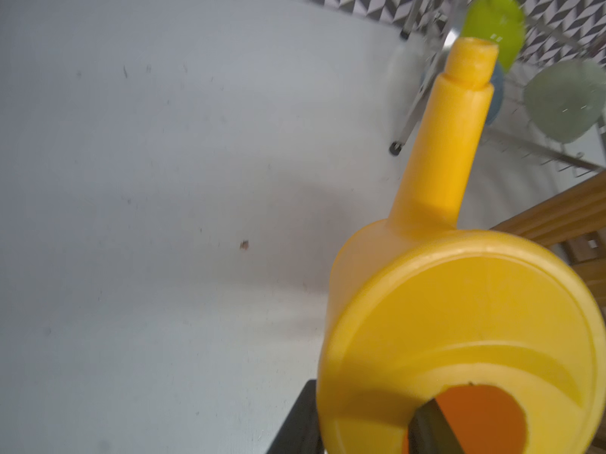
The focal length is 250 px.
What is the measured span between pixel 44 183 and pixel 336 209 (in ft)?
0.956

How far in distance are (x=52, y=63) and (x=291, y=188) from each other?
0.286m

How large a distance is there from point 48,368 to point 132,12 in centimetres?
39.1

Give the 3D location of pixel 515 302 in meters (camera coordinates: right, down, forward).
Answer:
(0.062, 0.021, 0.064)

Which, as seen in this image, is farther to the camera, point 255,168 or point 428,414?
point 255,168

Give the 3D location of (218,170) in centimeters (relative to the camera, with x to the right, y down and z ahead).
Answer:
(-9.4, -6.0, 31.9)

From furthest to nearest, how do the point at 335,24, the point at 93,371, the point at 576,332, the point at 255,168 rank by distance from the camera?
the point at 335,24 > the point at 255,168 > the point at 93,371 > the point at 576,332

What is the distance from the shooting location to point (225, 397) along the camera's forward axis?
0.244 m

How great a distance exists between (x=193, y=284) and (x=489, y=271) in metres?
0.267

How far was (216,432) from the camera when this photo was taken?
23.5 centimetres

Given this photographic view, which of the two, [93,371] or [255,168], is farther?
[255,168]

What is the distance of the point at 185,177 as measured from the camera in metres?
0.311

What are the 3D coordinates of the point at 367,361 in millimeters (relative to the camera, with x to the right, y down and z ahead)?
(19, 36, 69)

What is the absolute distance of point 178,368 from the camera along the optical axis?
24.9cm

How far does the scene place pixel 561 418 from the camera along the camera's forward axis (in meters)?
0.065

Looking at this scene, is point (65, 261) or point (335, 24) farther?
point (335, 24)

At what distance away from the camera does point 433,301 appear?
6.7 centimetres

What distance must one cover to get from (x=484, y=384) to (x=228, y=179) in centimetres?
30.1

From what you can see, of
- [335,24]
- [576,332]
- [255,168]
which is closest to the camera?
[576,332]

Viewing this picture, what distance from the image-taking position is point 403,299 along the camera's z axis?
0.068 metres

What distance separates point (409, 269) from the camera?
67mm

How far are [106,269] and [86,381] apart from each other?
89 mm

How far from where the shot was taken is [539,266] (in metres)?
0.063
